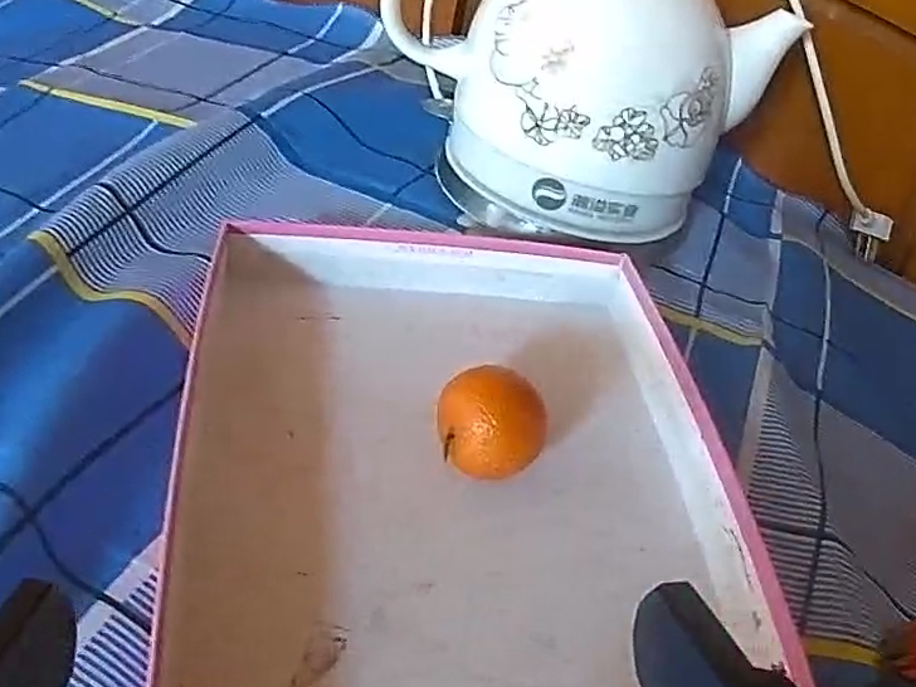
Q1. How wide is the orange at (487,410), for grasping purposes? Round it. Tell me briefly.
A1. The orange at (487,410): about 4 centimeters.

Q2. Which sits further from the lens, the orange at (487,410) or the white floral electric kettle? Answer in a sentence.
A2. The white floral electric kettle is the more distant one.

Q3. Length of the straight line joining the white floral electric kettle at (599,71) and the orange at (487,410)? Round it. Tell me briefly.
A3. Best guess: 19 centimeters.

